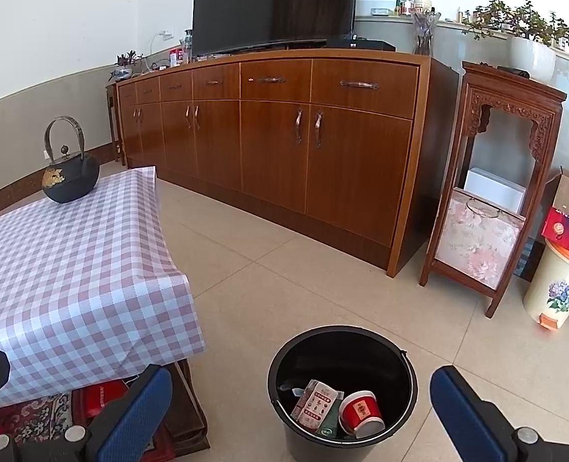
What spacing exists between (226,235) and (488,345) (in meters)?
1.105

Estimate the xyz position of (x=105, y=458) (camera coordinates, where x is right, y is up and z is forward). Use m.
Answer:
(-0.047, -0.055, 0.053)

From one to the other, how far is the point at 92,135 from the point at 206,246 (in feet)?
7.216

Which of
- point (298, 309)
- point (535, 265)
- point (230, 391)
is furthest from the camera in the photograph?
point (535, 265)

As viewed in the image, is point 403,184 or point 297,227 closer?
point 403,184

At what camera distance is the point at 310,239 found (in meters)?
1.301

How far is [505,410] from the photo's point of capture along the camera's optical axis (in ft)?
1.829

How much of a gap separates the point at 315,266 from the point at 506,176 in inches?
34.36

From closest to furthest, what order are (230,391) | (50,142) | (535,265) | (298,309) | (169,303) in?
(169,303)
(230,391)
(298,309)
(535,265)
(50,142)

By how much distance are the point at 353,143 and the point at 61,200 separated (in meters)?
0.874

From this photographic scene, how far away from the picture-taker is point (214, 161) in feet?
5.098

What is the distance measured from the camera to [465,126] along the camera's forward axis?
29.63 inches

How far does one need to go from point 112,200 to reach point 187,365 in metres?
0.400

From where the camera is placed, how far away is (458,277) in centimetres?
92.8

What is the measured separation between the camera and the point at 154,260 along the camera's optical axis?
0.384 meters

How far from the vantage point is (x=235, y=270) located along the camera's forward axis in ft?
3.652

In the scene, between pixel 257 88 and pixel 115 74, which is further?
pixel 115 74

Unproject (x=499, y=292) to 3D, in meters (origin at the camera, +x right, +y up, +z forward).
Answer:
(0.704, -0.178, 0.825)

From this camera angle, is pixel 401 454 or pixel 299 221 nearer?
pixel 401 454

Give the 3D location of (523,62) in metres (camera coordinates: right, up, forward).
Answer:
(0.861, 0.681, 0.774)

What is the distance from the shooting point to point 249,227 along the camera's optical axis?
1.399 m

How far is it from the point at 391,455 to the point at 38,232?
0.859 m

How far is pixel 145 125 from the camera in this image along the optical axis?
1.946 metres
